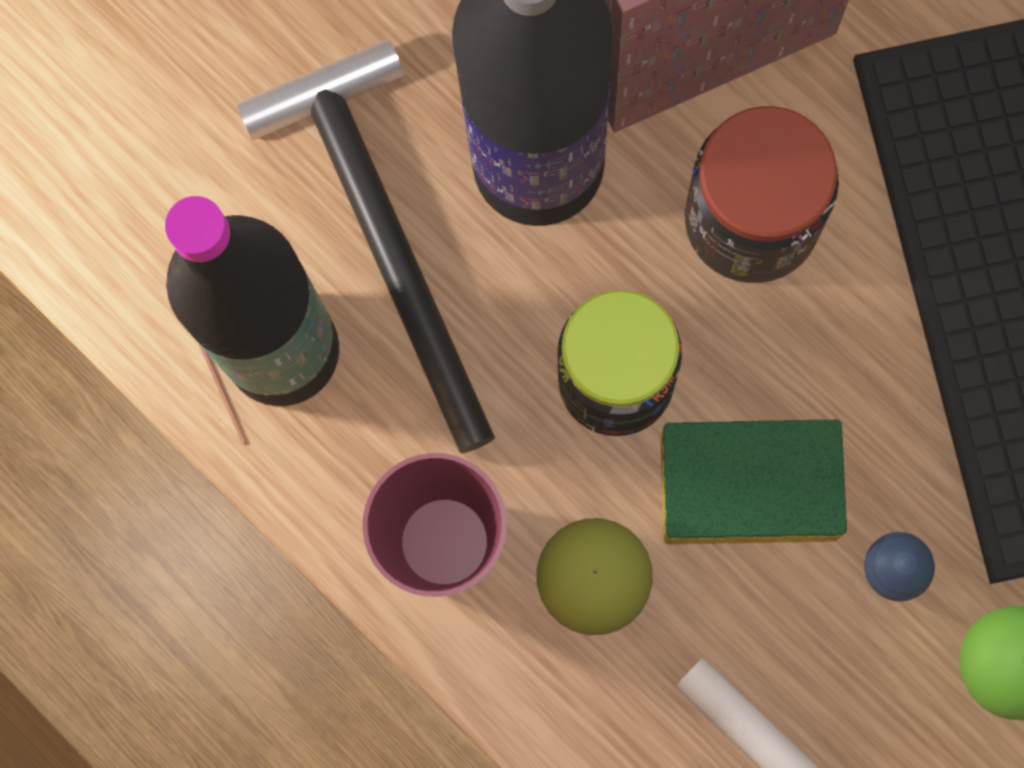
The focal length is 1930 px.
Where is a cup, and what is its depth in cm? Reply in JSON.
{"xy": [434, 524], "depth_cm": 123.3}
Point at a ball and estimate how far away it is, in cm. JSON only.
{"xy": [899, 566], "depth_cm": 118.0}
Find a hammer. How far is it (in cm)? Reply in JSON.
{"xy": [376, 217], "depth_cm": 125.0}
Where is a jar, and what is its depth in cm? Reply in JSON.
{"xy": [760, 194], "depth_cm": 115.9}
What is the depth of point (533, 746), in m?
1.208
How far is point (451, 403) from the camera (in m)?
1.227
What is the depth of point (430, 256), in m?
1.271
